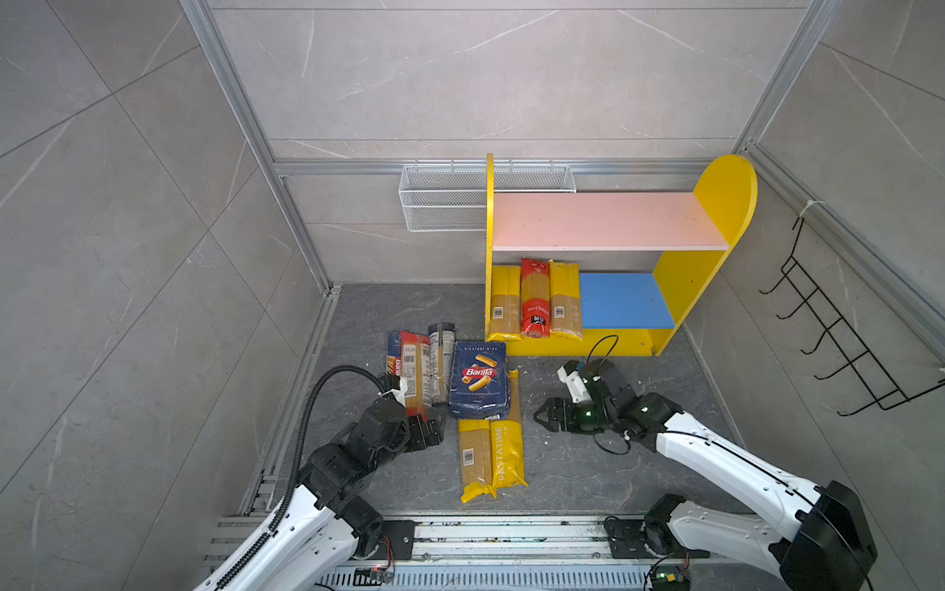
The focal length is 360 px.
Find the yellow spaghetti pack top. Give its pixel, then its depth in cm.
(505, 282), 99.7 cm
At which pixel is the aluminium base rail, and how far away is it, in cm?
(394, 551), 73.4 cm
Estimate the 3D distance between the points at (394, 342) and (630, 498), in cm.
71.2
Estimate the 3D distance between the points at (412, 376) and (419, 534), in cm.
35.7
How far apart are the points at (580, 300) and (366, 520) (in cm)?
71.3
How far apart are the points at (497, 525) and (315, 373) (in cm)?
63.0
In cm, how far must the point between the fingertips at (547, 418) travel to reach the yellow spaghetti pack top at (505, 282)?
38.4
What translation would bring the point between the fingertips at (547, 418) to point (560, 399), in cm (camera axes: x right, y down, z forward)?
1.1, -6.3, -8.5
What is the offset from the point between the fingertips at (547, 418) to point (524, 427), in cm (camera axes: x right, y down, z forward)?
-3.6, 5.5, 11.1
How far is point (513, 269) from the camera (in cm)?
103.5
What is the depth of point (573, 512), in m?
0.798
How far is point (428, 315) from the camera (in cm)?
115.0
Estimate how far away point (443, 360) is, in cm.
99.4
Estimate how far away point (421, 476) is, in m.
0.837
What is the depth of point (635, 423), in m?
0.568
